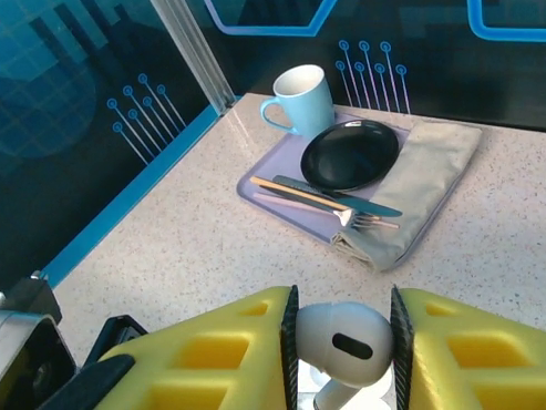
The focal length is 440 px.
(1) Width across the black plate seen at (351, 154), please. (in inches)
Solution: 5.9 in
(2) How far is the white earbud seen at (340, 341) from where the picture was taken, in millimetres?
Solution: 83 mm
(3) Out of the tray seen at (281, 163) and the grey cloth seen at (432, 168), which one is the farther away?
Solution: the tray
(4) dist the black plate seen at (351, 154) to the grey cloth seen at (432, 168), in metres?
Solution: 0.135 m
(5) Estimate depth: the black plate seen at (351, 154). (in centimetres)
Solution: 65.8 cm
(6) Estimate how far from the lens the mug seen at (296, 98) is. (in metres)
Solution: 0.652 m
